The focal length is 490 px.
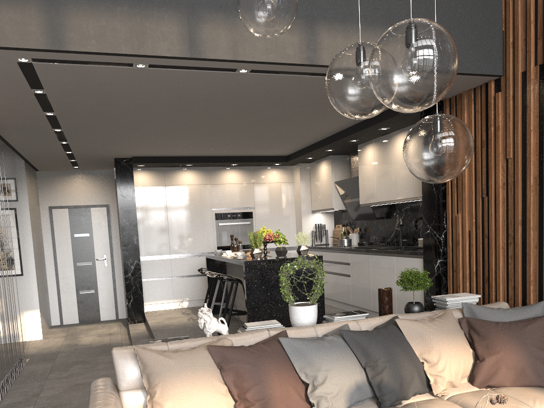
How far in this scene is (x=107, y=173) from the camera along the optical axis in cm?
882

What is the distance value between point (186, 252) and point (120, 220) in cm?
119

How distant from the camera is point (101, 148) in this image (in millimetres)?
6683

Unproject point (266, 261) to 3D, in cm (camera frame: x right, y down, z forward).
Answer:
(-6, 61, 521)

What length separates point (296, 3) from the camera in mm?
1588

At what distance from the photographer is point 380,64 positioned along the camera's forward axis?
1364 mm

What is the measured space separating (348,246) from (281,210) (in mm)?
1725

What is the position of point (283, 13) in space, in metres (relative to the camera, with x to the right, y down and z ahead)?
(0.04, -0.56, 1.56)

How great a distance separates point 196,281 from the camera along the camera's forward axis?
810 cm

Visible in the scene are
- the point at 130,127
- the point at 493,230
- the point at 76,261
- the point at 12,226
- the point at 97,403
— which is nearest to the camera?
the point at 97,403

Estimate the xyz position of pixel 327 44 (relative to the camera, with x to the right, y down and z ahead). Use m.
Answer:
(0.41, -1.15, 3.82)

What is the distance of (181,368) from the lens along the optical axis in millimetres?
2636

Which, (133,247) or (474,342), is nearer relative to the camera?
(474,342)

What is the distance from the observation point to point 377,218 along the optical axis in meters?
7.15

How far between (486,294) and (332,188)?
3.58m

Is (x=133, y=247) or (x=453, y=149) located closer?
(x=453, y=149)

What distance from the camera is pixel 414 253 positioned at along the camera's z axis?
5301 mm

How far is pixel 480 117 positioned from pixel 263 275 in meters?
2.56

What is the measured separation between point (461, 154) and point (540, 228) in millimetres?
2702

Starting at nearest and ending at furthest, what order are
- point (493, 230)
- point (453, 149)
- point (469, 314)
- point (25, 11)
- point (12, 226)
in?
1. point (453, 149)
2. point (25, 11)
3. point (469, 314)
4. point (493, 230)
5. point (12, 226)

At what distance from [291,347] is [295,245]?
580cm

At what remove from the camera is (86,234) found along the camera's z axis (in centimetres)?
862
